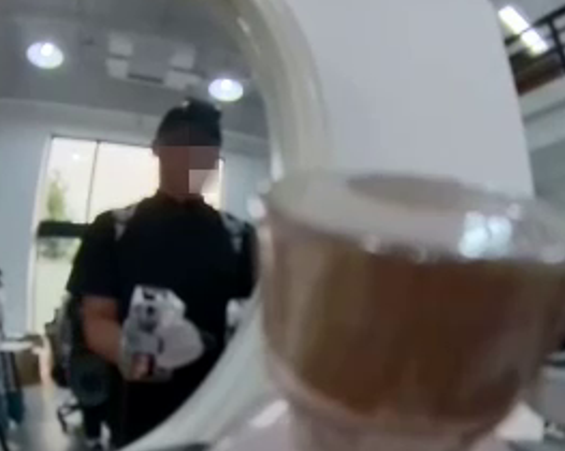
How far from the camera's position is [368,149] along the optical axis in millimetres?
419

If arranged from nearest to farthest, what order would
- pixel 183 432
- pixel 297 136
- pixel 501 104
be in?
pixel 183 432, pixel 297 136, pixel 501 104

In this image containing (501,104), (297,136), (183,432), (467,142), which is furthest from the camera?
(501,104)

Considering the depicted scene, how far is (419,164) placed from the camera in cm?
46.3

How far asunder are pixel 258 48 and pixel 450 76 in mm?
415

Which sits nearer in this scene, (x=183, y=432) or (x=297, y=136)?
(x=183, y=432)

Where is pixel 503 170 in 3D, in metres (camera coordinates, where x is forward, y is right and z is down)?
(0.608, 0.471, -0.137)

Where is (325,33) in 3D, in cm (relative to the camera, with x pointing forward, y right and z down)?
(42.5, 5.0, -26.6)

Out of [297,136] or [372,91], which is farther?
[372,91]

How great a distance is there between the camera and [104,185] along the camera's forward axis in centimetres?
483.5

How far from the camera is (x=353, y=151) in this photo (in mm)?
405

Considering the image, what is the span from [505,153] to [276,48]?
1.896 ft

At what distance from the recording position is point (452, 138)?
523 millimetres

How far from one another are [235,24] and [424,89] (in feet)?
1.072

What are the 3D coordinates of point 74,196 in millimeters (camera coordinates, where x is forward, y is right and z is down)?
(4639, -3087, -505)

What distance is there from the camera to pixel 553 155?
2.219 meters

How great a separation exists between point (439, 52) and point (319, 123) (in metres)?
0.413

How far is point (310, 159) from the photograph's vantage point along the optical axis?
0.329 meters

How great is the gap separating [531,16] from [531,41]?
23.6 cm

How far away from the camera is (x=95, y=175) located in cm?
481.3

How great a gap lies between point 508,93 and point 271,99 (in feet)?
2.394

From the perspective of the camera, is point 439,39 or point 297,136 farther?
point 439,39

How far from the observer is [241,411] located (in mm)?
243
